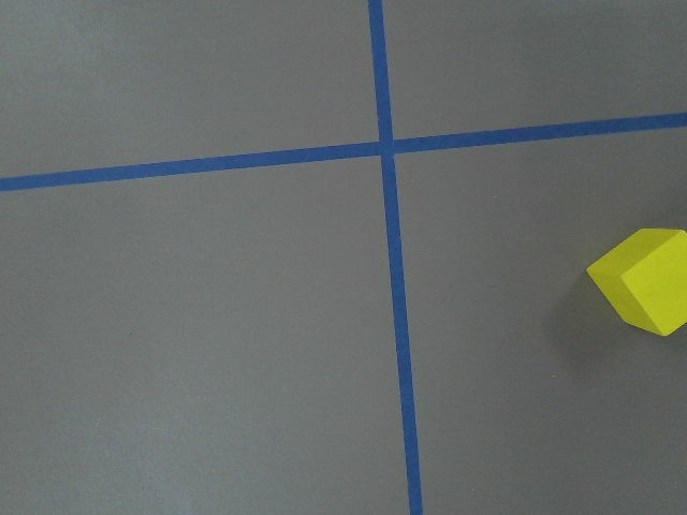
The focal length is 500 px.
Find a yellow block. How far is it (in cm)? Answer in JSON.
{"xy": [644, 281], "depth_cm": 31.5}
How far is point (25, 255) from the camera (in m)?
0.385
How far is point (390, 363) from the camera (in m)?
0.378
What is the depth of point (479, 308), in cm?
37.1
